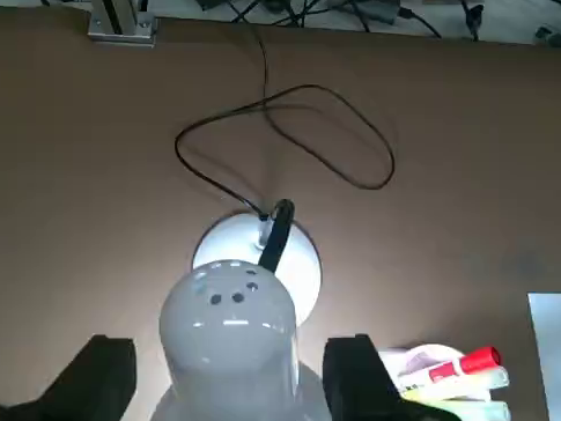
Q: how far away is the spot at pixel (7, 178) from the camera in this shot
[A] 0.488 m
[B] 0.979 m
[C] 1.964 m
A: [A]
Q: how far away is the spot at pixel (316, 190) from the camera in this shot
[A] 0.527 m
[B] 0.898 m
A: [A]
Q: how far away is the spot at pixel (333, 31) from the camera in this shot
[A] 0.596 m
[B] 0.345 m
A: [A]
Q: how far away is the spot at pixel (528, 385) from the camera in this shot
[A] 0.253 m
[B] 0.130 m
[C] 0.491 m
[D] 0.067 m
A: [C]
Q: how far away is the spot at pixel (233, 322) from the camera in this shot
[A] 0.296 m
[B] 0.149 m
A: [B]
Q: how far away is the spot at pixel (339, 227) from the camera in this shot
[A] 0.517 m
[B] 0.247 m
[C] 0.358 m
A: [A]
